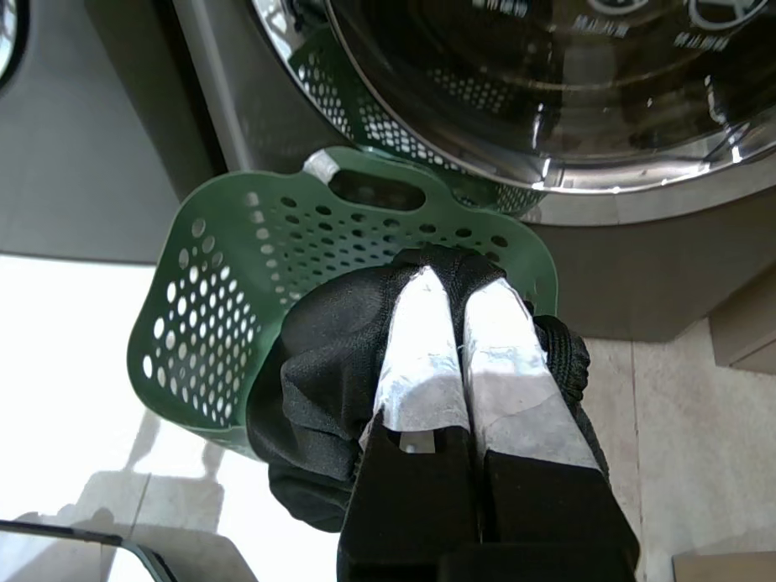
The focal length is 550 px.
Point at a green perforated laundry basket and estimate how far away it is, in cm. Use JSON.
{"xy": [266, 236], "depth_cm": 64.3}
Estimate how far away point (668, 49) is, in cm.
40.4
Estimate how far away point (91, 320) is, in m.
0.804
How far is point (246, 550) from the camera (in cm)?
68.0
